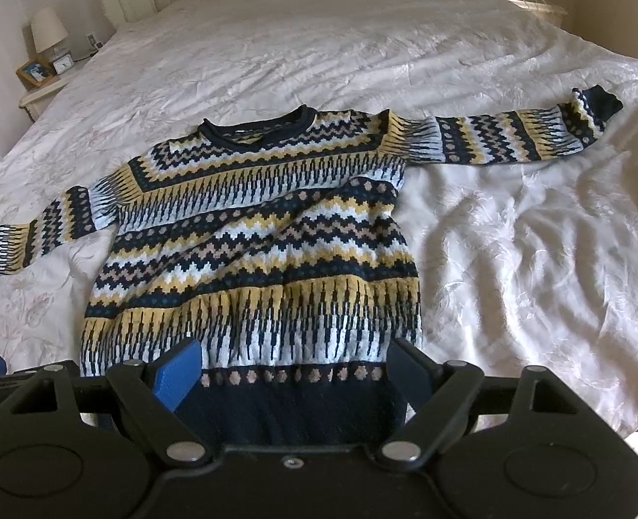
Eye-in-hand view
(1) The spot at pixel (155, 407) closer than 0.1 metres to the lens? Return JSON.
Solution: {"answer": true}
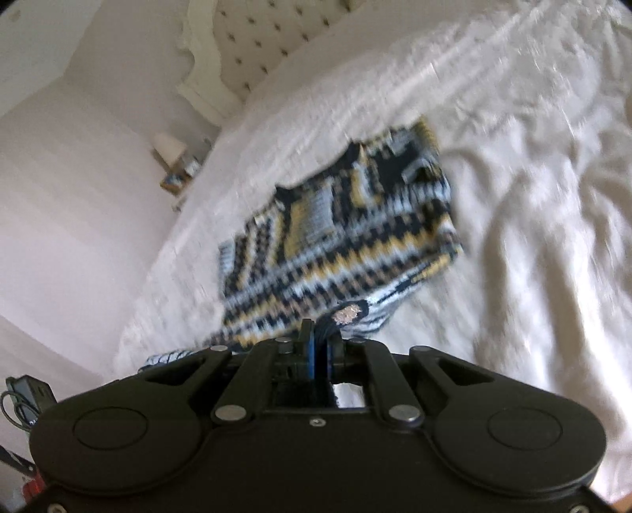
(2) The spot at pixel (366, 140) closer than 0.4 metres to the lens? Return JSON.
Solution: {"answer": false}
